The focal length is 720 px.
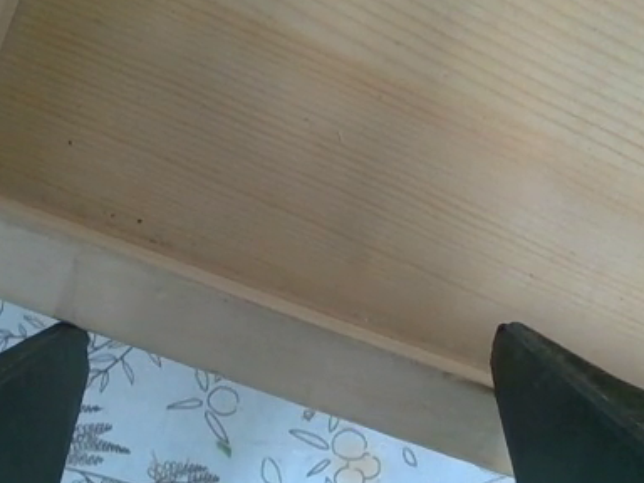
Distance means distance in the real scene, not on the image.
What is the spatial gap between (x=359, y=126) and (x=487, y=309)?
6.0 cm

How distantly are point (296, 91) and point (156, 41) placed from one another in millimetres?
37

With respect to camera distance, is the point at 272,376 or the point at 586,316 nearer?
the point at 272,376

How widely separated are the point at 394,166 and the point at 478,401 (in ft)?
0.224

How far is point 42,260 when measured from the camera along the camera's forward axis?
13.6 centimetres

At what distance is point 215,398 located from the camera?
193mm

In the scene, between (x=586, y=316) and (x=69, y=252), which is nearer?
(x=69, y=252)

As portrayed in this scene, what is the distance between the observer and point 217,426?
194mm

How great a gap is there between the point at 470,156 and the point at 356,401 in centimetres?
8.0

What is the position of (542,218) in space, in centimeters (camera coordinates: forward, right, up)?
(19.6, 5.9, 0.6)

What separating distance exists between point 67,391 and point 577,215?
13.8 cm

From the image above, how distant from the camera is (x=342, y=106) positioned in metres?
0.188

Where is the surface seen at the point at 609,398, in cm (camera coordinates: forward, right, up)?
(10.2, 4.0, -2.2)

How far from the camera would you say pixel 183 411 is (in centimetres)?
19.2

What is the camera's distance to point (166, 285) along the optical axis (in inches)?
5.49

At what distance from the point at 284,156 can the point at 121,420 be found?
0.270 ft

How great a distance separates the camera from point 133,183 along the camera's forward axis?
182mm

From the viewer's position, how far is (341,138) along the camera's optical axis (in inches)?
7.40

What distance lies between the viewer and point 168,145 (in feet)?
0.598

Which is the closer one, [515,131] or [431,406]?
[431,406]

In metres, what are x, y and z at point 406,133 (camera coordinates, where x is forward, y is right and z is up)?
(0.191, 0.022, 0.028)
